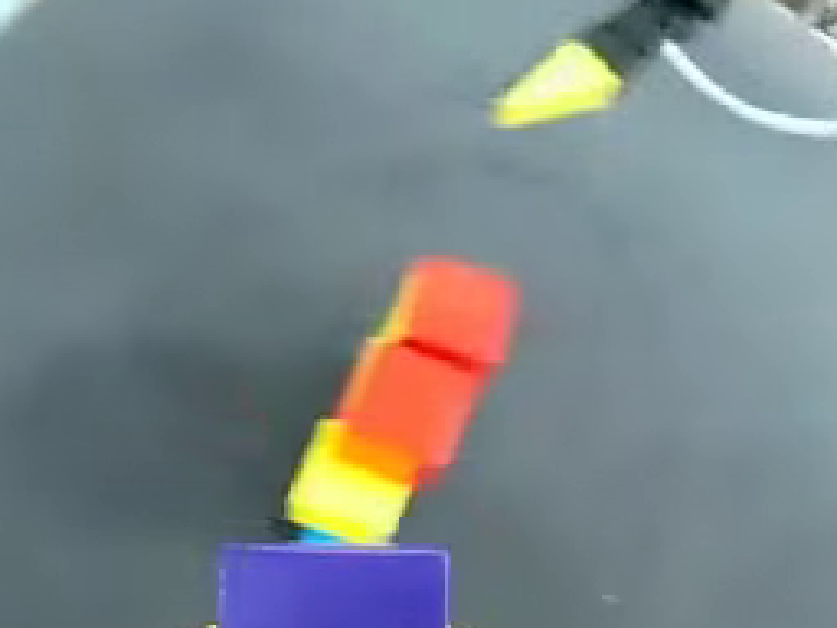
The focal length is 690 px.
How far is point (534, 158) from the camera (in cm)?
39.5
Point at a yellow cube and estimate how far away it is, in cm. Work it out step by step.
Location: (341, 498)
Endpoints: (302, 466), (405, 510)
Size in pixels = √((405 - 302)² + (510 - 466)²) = 112 px
True size ≈ 3.4 cm
Depth = focal length · true size / size in pixels = 690 · 3.4 / 112 = 20.9 cm
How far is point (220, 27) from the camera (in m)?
0.416
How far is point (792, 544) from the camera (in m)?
0.311
